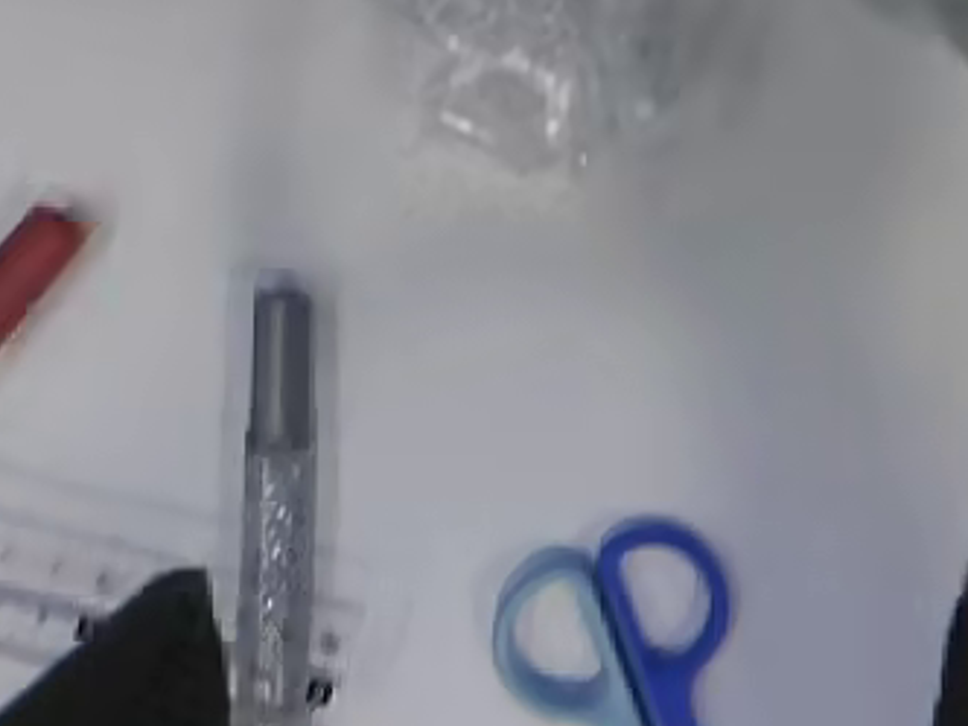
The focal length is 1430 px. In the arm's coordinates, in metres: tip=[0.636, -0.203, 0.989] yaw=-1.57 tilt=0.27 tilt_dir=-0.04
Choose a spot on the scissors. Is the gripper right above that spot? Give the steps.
Scissors: at (639, 695)
Going straight down, the gripper lands at: (551, 280)
Gap right in the picture ≈ 0.019 m
Gap up in the picture ≈ -0.091 m
Picture right, in the arm's axes = (cos(yaw), sin(yaw)) = (cos(-1.57), sin(-1.57)) = (0.001, -1.000)
Picture up, in the arm's axes = (-sin(yaw), cos(yaw)) = (1.000, 0.001)
Move = gap right × picture right + gap up × picture up = 0.019 × (0.001, -1.000) + (-0.091) × (1.000, 0.001) = (-0.091, -0.019) m
Goal = tip + move = (0.636, -0.203) + (-0.091, -0.019) = (0.545, -0.222) m
Distance to move = √((-0.091)² + (-0.019)²) = 0.093 m
Lined up (within 0.02 m)? 0.093 ≥ 0.02, so no
